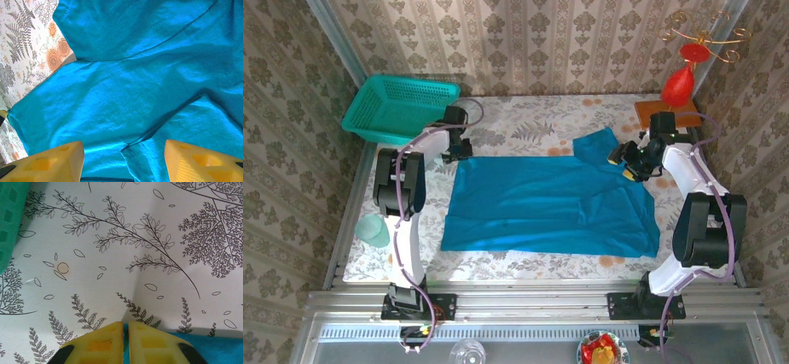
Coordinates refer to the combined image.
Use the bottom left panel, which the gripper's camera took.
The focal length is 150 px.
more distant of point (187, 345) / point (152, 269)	Point (152, 269)
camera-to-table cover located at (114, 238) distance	9.5 cm
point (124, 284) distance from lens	9.7 cm
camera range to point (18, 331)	9.9 cm
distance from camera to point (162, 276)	9.7 cm
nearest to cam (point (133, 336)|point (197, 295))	Point (133, 336)
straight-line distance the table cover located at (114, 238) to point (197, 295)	6.6 cm
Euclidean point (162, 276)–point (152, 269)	0.8 cm
